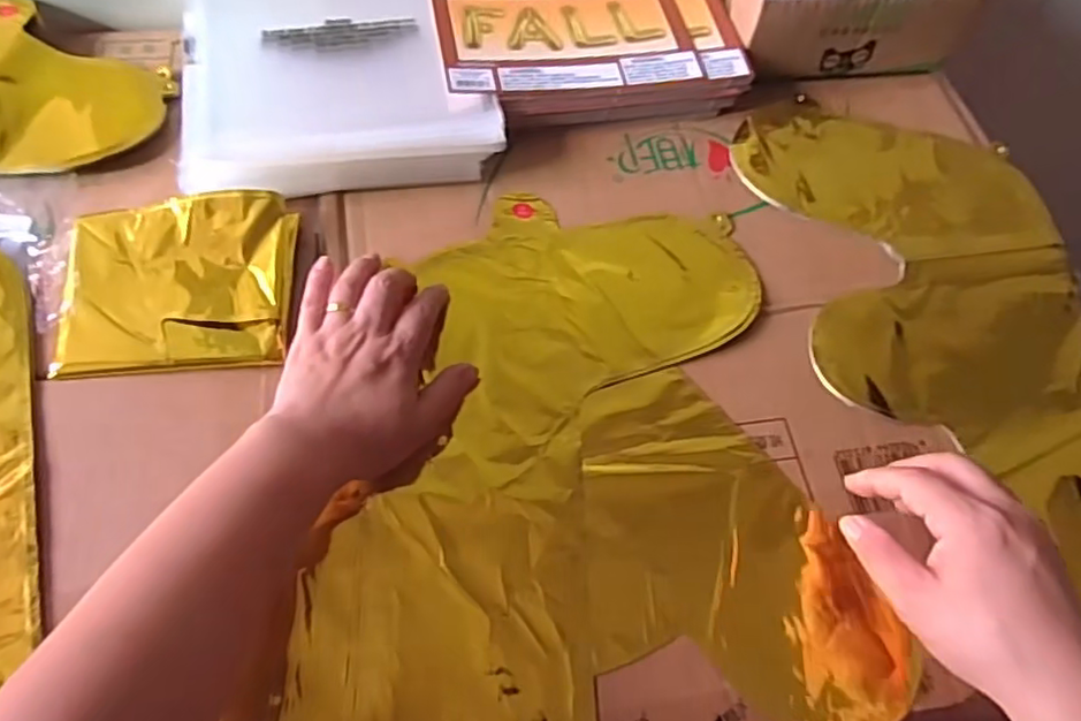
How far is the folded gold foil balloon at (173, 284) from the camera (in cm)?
45.6
